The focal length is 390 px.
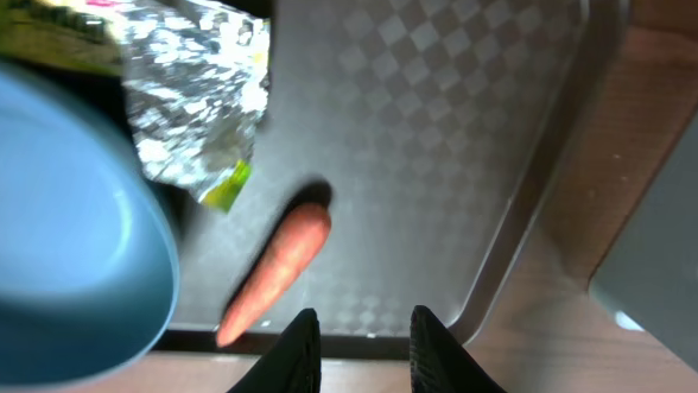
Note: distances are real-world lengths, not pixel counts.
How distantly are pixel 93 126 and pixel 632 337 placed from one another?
44.3cm

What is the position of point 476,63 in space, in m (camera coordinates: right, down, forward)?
(0.071, -0.073, 0.211)

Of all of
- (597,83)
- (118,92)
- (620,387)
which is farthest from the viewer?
(620,387)

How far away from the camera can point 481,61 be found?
211 mm

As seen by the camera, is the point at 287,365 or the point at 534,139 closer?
the point at 287,365

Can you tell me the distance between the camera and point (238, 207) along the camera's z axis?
242 mm

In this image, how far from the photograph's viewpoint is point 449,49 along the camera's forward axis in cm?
20.6

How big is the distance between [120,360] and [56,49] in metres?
0.177

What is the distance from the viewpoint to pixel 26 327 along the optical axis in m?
0.257

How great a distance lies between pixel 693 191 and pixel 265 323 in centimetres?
30.3

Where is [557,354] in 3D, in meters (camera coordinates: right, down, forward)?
(0.192, 0.146, 0.348)

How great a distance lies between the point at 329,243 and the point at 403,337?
0.115m

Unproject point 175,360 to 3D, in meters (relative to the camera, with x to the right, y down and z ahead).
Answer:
(-0.138, 0.130, 0.306)

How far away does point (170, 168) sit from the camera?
18.8cm

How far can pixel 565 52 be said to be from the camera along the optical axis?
212 millimetres

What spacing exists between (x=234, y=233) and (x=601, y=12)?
24.8cm

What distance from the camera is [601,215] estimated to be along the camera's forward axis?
0.273 metres

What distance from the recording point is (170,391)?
0.323m

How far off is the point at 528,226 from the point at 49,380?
323mm

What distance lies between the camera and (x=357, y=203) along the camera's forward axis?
249mm

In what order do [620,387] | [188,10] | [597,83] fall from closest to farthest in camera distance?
[188,10], [597,83], [620,387]

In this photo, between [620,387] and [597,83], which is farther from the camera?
[620,387]

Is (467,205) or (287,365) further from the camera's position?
(467,205)
